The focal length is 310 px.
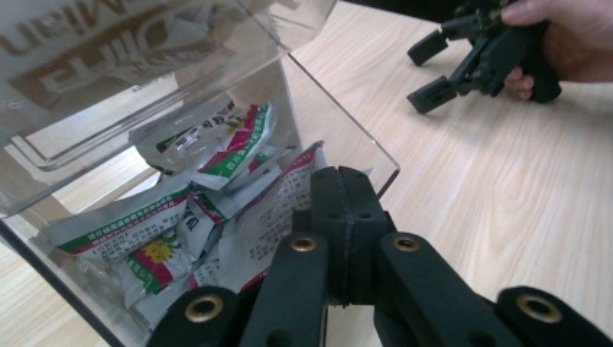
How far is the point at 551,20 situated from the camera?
25.0 centimetres

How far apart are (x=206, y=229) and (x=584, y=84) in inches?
16.47

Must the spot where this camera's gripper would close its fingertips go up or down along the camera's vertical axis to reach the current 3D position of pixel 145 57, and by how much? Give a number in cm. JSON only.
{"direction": "up", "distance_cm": 3.2}

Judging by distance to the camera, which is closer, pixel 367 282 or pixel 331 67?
pixel 367 282

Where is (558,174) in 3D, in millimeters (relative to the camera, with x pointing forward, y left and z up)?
(254, -206, 0)

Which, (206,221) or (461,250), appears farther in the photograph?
(461,250)

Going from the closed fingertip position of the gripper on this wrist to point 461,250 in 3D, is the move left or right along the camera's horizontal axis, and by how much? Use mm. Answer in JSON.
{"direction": "right", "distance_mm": 94}

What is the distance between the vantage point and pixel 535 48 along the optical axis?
28.4cm

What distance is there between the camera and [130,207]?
5.48 inches

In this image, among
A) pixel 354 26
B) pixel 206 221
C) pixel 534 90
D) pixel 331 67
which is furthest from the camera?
pixel 354 26

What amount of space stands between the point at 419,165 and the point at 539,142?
0.118m

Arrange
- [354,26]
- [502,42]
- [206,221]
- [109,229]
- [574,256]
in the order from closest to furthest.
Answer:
1. [109,229]
2. [206,221]
3. [574,256]
4. [502,42]
5. [354,26]

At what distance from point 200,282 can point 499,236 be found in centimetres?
19.6

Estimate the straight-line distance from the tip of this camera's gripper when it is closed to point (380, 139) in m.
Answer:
0.188

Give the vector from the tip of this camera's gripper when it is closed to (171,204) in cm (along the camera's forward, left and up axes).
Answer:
(3.9, 7.6, -0.8)

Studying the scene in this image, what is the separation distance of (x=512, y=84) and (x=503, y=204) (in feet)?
0.462

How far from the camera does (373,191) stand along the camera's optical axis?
0.098 metres

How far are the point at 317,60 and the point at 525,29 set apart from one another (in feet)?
0.699

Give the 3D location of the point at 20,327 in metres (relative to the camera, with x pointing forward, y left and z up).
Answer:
(0.179, 0.164, -0.088)

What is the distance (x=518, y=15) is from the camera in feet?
0.812

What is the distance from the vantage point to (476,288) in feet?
0.630

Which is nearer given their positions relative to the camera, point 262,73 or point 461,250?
point 262,73

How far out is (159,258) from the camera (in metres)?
0.160

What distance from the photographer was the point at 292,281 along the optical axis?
6.1 cm

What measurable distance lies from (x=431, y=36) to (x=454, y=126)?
0.399 ft

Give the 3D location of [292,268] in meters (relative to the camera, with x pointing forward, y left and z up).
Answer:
(0.064, 0.003, -0.019)

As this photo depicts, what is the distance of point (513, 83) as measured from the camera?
0.301 metres
